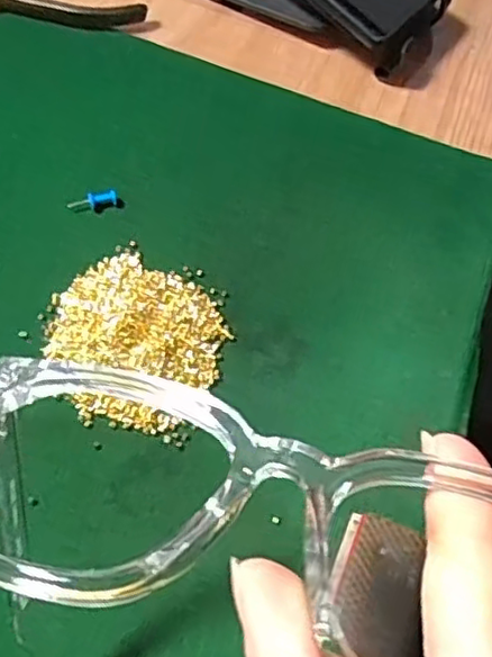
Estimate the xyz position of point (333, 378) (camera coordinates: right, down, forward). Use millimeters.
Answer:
(36, 21, 296)

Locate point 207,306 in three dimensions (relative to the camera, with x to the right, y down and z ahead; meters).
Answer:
(-0.017, -0.010, 0.305)

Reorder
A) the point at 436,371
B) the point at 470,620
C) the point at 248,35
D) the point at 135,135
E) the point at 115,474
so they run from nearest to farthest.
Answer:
the point at 470,620
the point at 115,474
the point at 436,371
the point at 135,135
the point at 248,35

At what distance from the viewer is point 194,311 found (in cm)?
30.1

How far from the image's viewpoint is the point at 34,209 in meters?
0.33

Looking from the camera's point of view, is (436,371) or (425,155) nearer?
(436,371)

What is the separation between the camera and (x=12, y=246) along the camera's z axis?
31.5 centimetres

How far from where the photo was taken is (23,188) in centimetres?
33.1

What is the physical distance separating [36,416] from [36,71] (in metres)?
0.20

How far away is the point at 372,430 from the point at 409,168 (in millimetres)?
142

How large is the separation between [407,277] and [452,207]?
0.05m

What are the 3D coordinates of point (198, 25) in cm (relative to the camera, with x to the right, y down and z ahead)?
(-2.8, -17.8, 40.0)

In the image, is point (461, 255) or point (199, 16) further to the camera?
point (199, 16)

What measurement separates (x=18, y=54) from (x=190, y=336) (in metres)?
0.20

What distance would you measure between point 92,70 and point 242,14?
0.10 m

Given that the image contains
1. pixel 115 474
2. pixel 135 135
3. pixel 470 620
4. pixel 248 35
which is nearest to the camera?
pixel 470 620

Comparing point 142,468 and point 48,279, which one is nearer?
point 142,468

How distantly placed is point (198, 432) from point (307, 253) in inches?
3.90

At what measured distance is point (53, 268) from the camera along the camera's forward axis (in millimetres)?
310

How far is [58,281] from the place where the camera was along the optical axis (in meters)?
0.31

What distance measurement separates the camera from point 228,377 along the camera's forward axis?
0.959ft

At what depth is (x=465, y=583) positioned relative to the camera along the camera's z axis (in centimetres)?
12.6

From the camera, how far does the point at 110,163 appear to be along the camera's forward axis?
0.34 m
